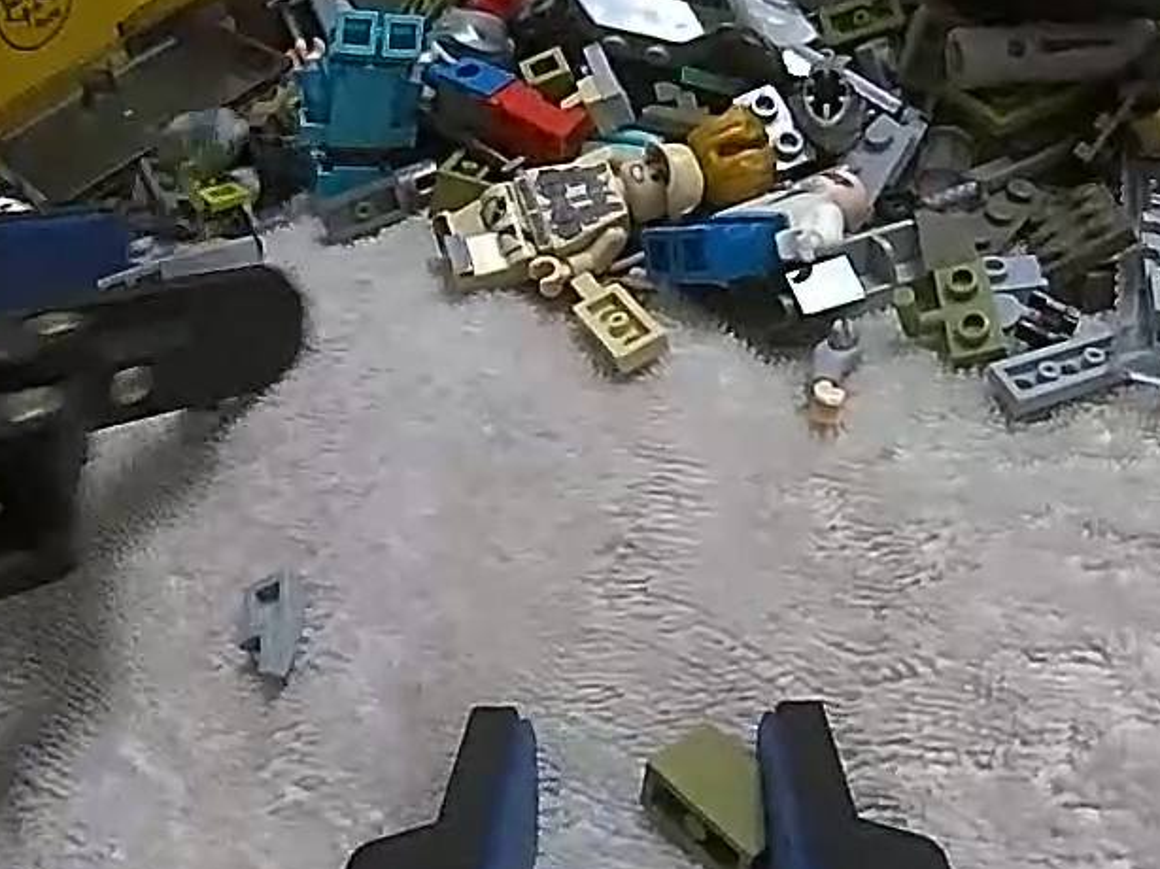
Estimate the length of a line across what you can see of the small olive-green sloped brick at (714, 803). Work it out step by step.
True span ~ 1.2 cm
Edge pixels: (681, 846), (754, 755)
Span in pixels = sqrt((754 - 681)**2 + (846 - 755)**2) = 117 px
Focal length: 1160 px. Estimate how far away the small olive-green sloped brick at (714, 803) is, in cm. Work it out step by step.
Distance = focal length * true span / span in pixels = 1160 * 1.2 / 117 = 11.9 cm
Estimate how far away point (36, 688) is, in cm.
13.7
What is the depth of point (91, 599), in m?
0.146
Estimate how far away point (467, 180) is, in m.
0.193
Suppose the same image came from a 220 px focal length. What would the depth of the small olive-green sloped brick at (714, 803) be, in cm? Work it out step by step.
Distance = focal length * true span / span in pixels = 220 * 1.2 / 117 = 2.3 cm
